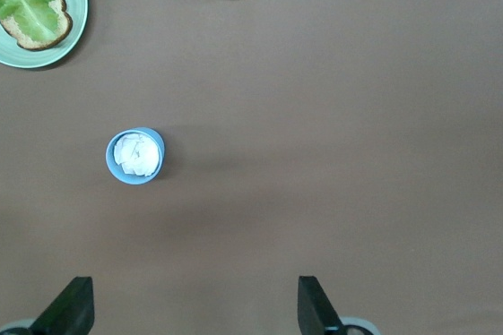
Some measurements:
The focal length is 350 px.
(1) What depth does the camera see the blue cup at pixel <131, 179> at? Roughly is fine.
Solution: 0.50 m
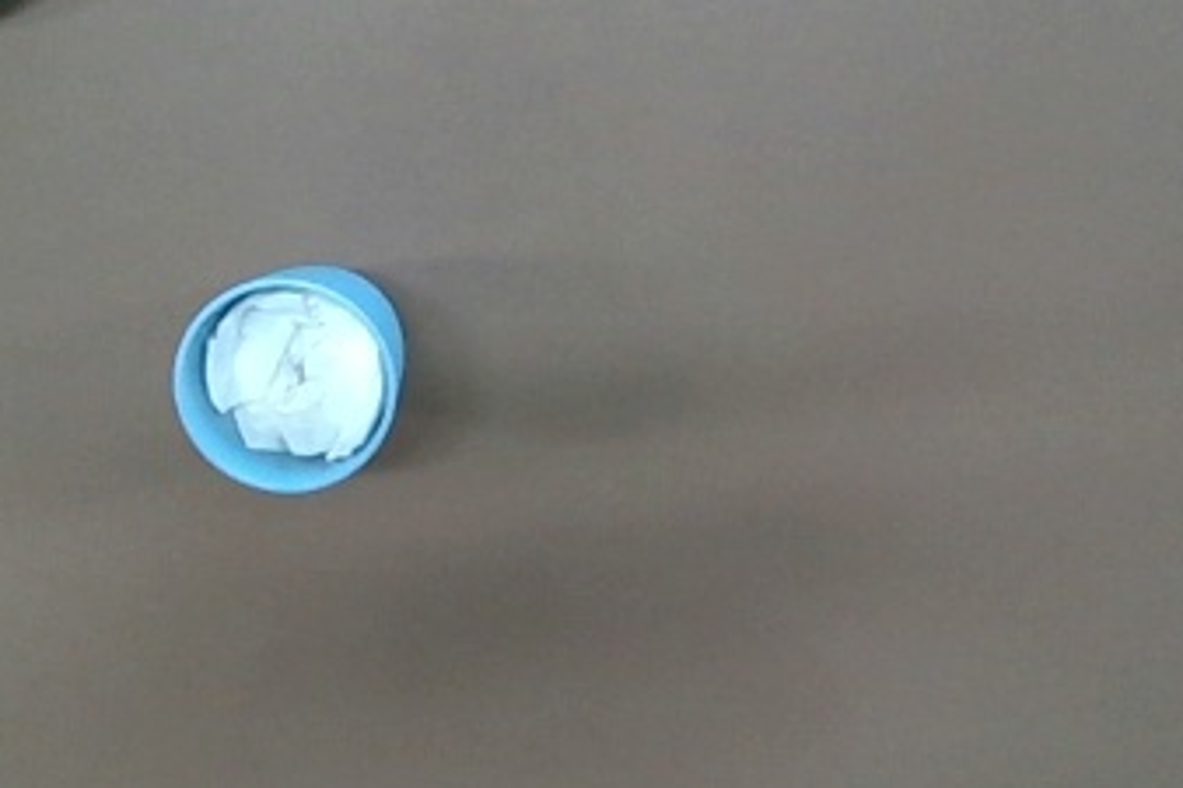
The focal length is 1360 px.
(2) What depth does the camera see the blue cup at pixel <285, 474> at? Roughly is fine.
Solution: 0.50 m
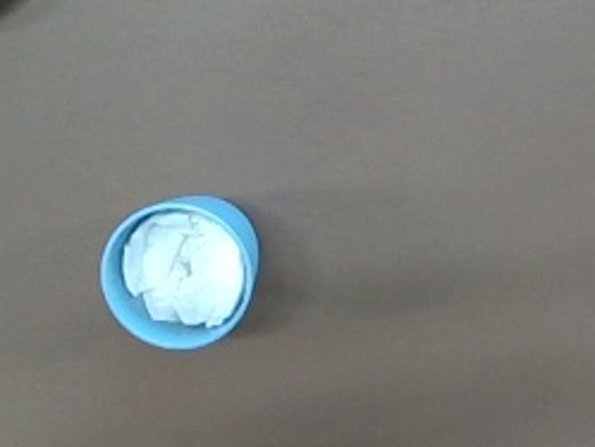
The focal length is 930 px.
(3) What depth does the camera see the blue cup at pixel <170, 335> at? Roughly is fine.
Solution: 0.50 m
